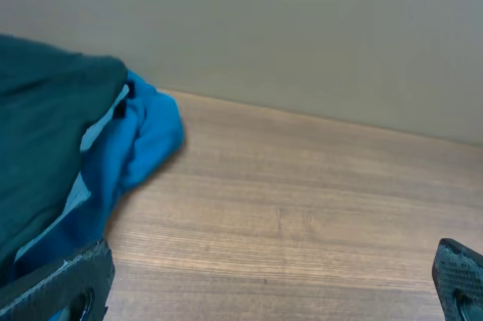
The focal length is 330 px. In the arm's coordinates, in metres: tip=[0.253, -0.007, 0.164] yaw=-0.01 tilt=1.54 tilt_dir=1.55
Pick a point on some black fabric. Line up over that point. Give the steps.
Black fabric: pixel (33, 91)
Spot straight below the gripper: below the picture
Error right in the picture: about -0.248 m
Error up in the picture: about 0.277 m
Picture right, in the arm's axes = (cos(yaw), sin(yaw)) = (cos(-0.01), sin(-0.01)) = (1.000, -0.010)
Picture up, in the arm's axes = (-sin(yaw), cos(yaw)) = (0.010, 1.000)
Move = error right * picture right + error up * picture up = -0.248 * (1.000, -0.010) + 0.277 * (0.010, 1.000) = (-0.245, 0.279) m
Goal = tip + move = (0.253, -0.007) + (-0.245, 0.279) = (0.008, 0.272) m
Distance to move = sqrt((-0.245)^2 + 0.279^2) = 0.371 m
Lined up before moving (within 0.02 m)? 0.371 >= 0.02, so no
